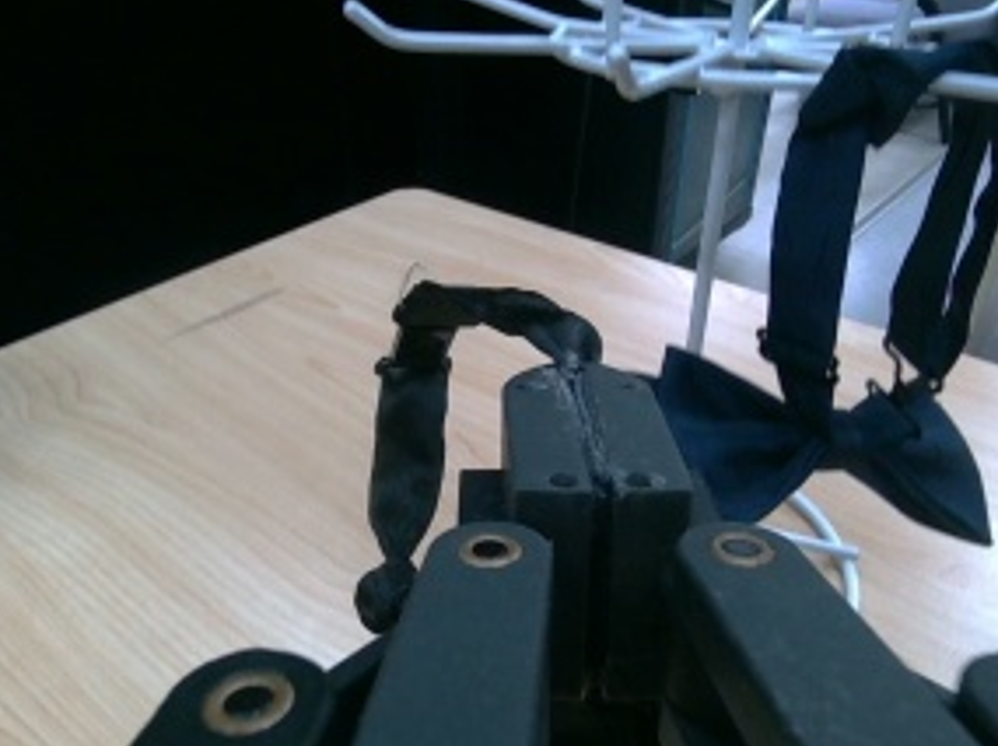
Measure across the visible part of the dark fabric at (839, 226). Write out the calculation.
True span ≈ 10.2 cm
Endpoints: (822, 466), (853, 50)
Span in the image = √((853 − 822)² + (466 − 50)²) = 417 px
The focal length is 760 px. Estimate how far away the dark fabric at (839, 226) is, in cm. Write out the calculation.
Distance from the camera = focal length × true span / span in the image = 760 × 10.2 / 417 = 18.6 cm
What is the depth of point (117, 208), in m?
1.009
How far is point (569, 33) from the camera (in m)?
0.215
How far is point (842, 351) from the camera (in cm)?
45.5
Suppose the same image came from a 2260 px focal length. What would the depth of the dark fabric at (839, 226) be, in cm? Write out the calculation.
Distance from the camera = focal length × true span / span in the image = 2260 × 10.2 / 417 = 55.3 cm
